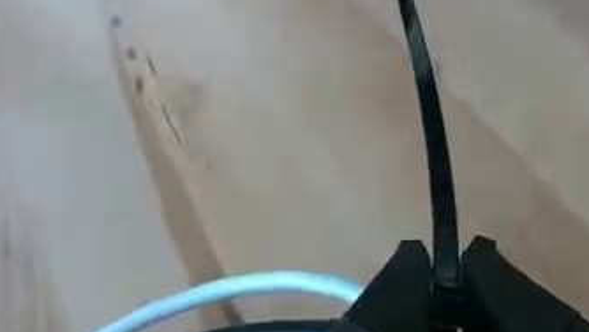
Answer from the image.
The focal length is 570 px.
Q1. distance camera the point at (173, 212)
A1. Approx. 0.190m

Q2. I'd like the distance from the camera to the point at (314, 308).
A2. Approx. 0.154m

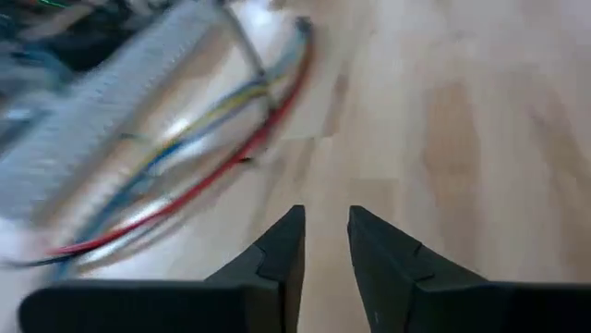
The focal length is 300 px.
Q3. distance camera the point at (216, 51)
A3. Approx. 0.378m

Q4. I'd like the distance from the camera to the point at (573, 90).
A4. Approx. 0.178m

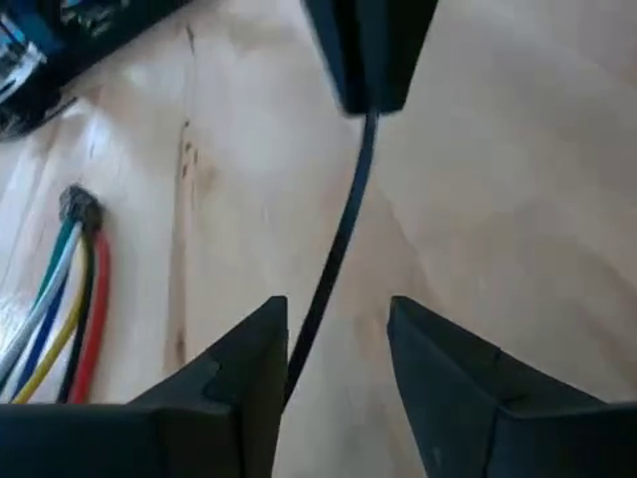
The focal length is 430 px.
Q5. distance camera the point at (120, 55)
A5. Approx. 0.427m

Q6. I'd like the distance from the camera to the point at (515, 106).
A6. Approx. 0.163m

